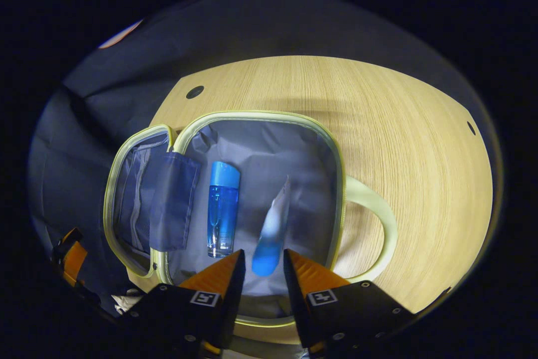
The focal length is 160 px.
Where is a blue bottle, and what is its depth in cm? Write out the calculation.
Position in the image: (222, 209)
Edges: (207, 209), (236, 211)
Span in pixels = √((236 − 207)² + (211 − 209)²) = 29 px
Actual span ≈ 3.9 cm
Distance = focal length × actual span ÷ span in pixels = 160 × 3.9 ÷ 29 = 21.5 cm
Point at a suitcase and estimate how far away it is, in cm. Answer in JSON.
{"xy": [259, 114], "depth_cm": 17.9}
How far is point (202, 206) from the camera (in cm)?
23.0
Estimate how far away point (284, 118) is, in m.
0.17
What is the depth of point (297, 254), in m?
0.13
